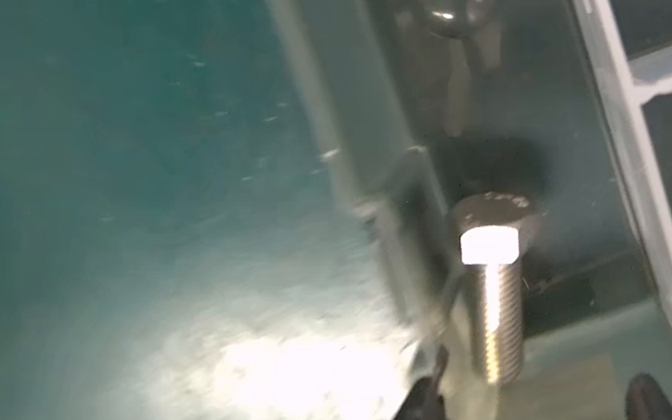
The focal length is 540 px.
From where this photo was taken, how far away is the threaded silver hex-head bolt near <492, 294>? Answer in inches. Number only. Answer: 6.1
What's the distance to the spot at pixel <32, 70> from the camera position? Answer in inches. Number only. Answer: 8.0
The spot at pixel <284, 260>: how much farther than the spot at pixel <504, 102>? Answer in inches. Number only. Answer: 1.5
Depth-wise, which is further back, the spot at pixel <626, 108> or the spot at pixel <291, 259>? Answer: spot at pixel <291, 259>
